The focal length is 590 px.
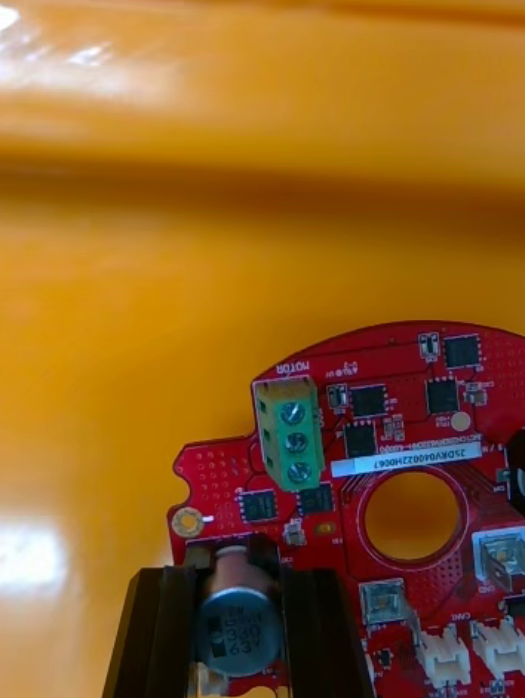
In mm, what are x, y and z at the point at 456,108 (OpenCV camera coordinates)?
(40, -50, 120)

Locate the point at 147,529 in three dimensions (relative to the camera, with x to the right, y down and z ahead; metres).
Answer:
(-0.028, 0.045, 0.146)

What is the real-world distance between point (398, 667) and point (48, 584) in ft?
0.284

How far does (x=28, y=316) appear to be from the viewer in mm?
128

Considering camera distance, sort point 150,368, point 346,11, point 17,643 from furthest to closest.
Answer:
point 17,643
point 150,368
point 346,11

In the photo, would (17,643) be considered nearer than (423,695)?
No

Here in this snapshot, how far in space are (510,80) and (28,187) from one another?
0.103m

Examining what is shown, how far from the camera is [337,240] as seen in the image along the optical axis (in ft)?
0.416

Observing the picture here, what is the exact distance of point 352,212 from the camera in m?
0.125

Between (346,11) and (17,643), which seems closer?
(346,11)

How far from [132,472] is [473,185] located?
0.101m

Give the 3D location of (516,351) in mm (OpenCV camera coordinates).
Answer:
(49, 0, 114)

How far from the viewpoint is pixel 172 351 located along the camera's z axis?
5.19 inches

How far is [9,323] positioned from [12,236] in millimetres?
20

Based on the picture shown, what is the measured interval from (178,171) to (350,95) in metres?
0.039

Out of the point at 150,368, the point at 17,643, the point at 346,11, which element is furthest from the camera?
the point at 17,643

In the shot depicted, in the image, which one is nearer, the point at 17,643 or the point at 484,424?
the point at 484,424

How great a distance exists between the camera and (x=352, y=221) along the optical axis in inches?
4.95

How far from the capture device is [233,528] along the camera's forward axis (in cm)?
11.7

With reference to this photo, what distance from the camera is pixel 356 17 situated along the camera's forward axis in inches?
4.43

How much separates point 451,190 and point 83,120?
79 mm

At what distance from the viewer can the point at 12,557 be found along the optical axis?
0.147 meters

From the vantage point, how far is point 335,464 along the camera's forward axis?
116 mm
